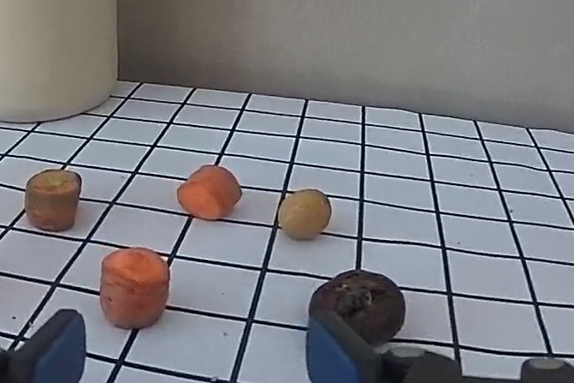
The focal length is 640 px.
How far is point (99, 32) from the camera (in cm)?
46.6
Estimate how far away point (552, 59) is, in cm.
47.7
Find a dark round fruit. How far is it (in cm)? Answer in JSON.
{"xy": [369, 301], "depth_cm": 25.7}
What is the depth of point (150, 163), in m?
0.416
